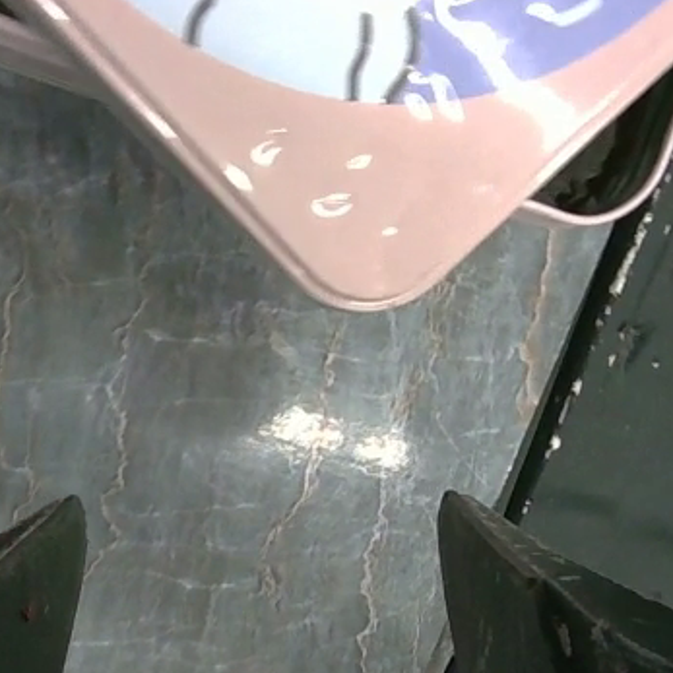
Operator: gripper has to go right for the lid seen at column 419, row 127? Yes or no?
Robot: Yes
Operator: The lid seen at column 419, row 127 — how far ahead of the fingertips along the approach axis? In centimetres, please.
Robot: ~3.9 centimeters
